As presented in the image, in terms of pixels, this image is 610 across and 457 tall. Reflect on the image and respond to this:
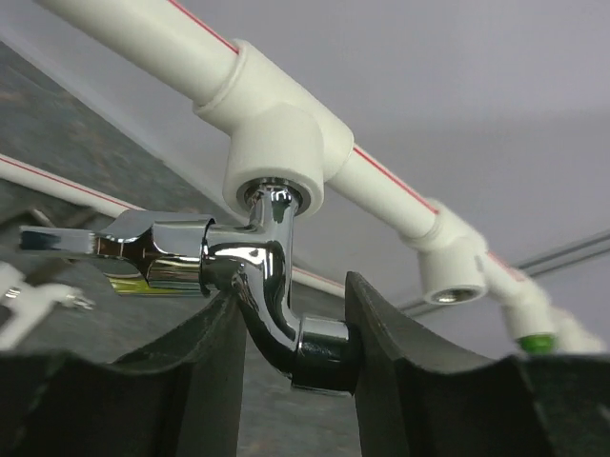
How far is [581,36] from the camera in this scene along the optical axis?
0.432m

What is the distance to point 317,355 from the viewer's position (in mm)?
108

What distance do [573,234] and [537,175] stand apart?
163 mm

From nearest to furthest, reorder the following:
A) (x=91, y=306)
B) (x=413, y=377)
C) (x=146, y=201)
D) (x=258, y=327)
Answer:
(x=413, y=377)
(x=258, y=327)
(x=91, y=306)
(x=146, y=201)

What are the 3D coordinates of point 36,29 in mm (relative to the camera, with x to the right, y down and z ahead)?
(-363, -272, 501)

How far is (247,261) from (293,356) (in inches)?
1.28

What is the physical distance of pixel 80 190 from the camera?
0.456 metres

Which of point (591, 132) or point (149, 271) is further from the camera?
point (591, 132)

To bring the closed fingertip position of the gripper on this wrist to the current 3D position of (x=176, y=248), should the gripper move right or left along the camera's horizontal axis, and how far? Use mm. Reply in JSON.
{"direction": "left", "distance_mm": 38}

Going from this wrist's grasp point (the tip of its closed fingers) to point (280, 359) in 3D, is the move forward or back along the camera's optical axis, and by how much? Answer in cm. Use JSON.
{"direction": "back", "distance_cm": 3.9}

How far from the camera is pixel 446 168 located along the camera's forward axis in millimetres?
586

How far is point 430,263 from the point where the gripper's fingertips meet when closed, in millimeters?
116

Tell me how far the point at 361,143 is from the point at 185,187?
296mm

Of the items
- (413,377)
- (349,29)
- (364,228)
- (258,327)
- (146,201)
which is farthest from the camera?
(364,228)

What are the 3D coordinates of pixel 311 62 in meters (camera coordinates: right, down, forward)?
(0.010, -0.223, 0.495)

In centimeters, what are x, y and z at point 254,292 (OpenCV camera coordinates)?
(-1.5, 1.9, 11.5)

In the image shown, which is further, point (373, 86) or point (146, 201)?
point (146, 201)

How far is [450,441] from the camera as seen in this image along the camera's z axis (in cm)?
4.8

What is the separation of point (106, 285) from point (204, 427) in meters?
0.447

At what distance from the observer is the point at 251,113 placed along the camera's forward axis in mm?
137

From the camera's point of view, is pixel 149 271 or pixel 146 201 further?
pixel 146 201

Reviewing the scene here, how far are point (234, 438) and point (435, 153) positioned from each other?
0.548 metres

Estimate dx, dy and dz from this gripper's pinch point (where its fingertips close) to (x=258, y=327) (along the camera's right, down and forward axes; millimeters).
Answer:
(-11, 9, -37)

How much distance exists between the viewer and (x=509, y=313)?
326mm

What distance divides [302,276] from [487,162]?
36.9 cm

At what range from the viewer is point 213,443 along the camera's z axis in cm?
7.5

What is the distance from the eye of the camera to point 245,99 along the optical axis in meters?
0.134
